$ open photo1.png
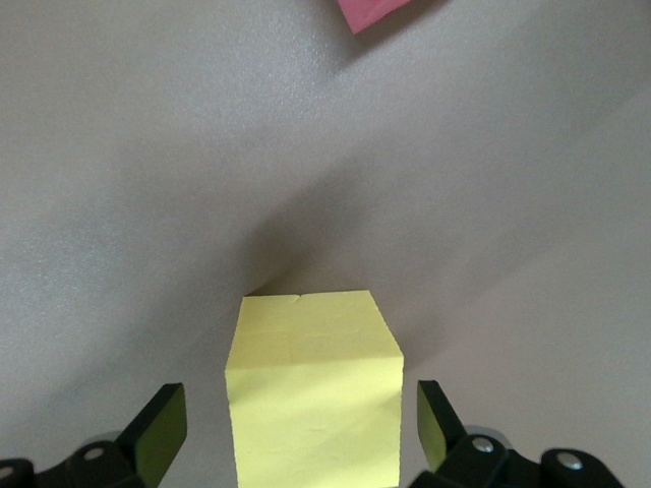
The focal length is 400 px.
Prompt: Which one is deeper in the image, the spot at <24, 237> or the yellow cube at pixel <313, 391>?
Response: spot at <24, 237>

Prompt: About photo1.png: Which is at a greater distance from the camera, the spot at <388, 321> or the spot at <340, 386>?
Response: spot at <388, 321>

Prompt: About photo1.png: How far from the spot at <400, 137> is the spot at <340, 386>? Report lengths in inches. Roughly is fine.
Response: 4

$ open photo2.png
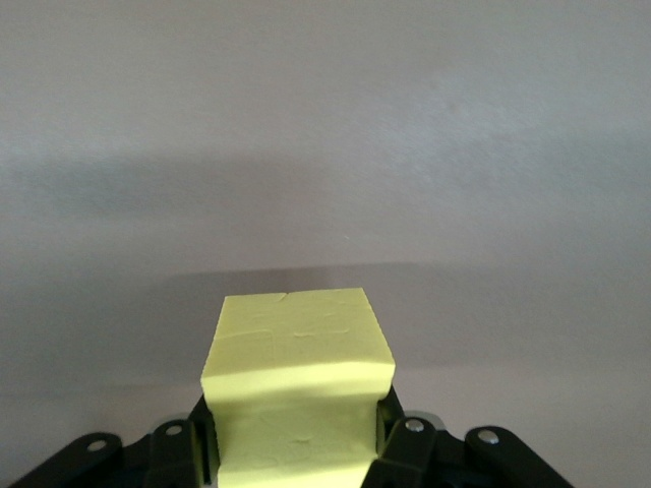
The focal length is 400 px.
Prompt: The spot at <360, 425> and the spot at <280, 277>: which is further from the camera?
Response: spot at <280, 277>

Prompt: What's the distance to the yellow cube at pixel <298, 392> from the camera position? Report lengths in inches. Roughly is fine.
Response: 5

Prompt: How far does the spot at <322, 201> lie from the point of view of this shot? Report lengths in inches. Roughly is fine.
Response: 9

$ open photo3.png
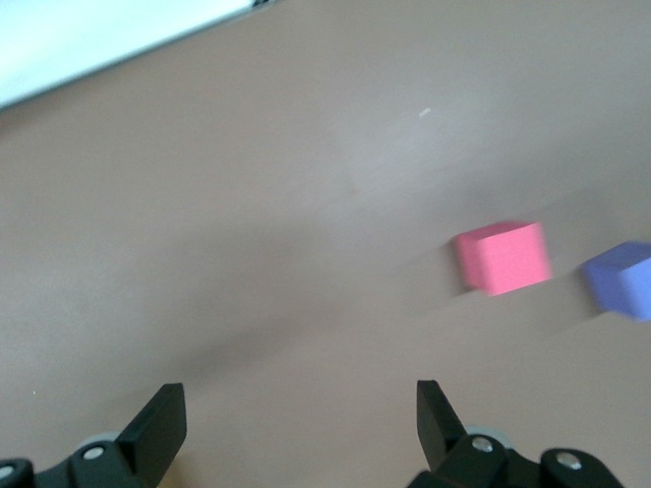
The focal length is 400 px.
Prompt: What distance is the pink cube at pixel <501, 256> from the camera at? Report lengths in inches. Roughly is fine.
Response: 15

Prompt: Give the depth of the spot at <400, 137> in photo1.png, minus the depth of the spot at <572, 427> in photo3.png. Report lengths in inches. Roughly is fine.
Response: -12

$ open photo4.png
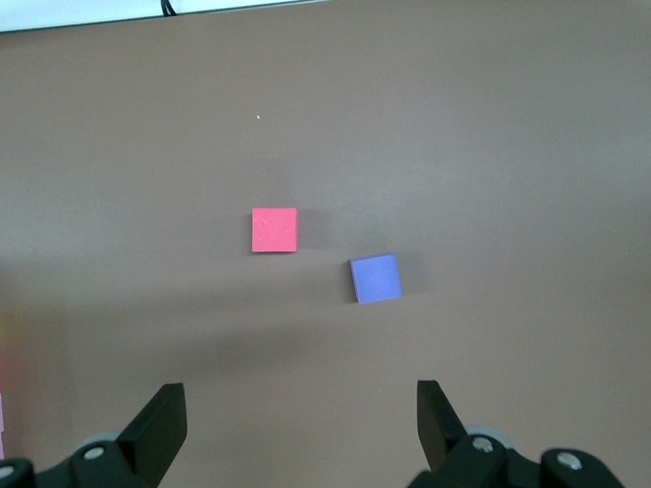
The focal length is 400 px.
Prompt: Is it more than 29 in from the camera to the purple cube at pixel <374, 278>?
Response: No.

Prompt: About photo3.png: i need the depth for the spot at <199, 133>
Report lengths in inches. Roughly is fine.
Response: 16

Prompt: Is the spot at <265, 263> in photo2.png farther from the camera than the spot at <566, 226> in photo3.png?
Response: No.

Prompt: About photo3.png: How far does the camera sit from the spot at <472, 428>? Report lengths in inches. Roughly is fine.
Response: 18

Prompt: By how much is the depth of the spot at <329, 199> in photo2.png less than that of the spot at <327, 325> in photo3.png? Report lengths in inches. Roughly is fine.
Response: 8

